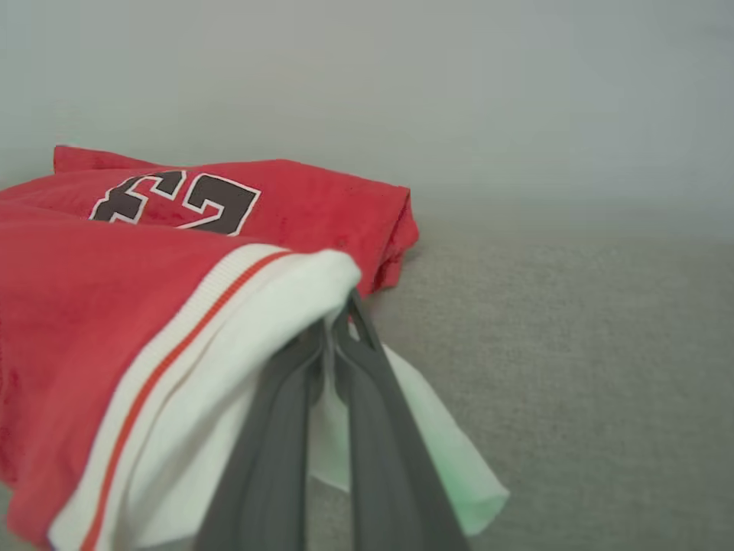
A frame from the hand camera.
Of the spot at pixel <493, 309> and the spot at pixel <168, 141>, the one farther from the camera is the spot at pixel <168, 141>.
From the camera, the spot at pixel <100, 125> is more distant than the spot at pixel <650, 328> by 20.5 cm.
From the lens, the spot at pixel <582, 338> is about 20.9 cm away.
